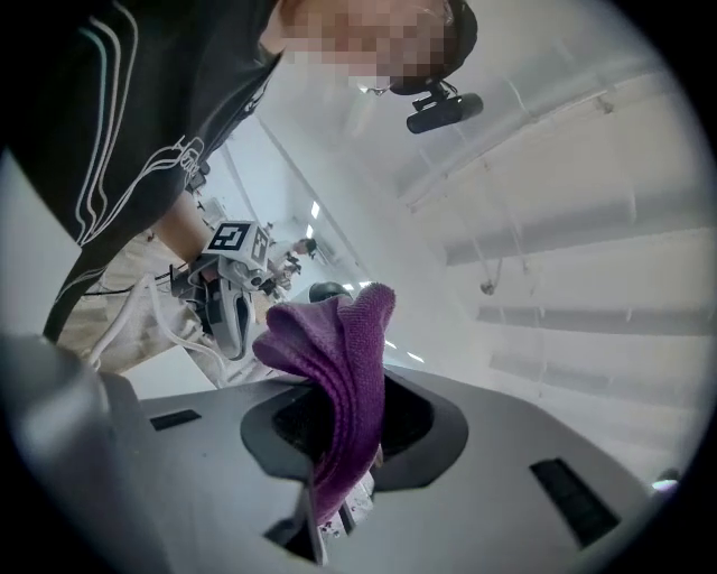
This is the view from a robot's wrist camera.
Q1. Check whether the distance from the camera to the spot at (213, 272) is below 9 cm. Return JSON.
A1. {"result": false}

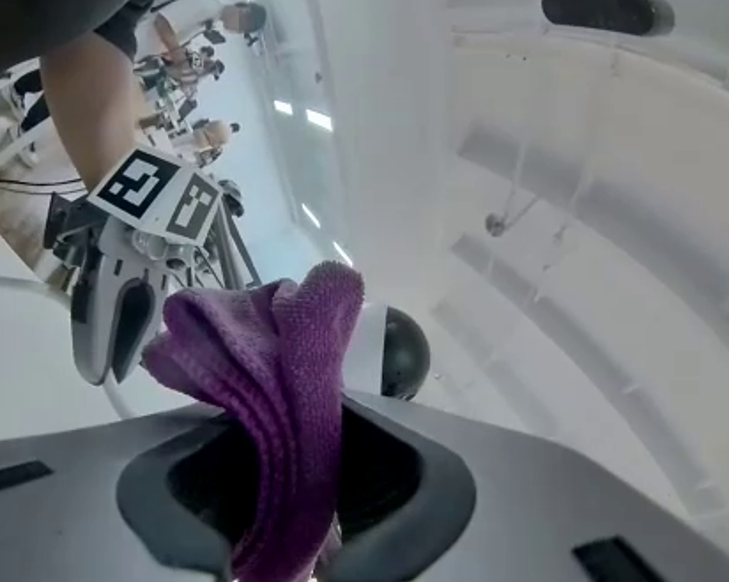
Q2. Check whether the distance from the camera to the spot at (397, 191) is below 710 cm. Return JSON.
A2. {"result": true}

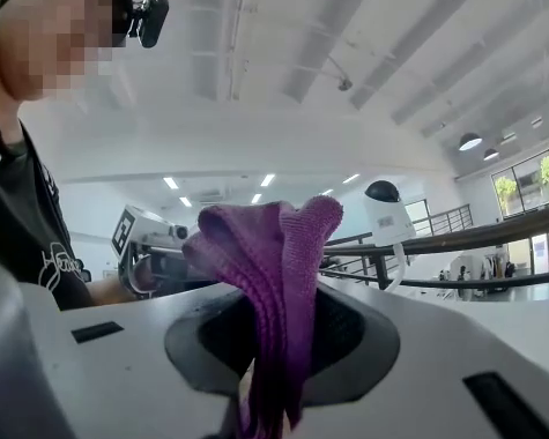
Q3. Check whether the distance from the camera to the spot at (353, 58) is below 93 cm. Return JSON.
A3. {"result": false}

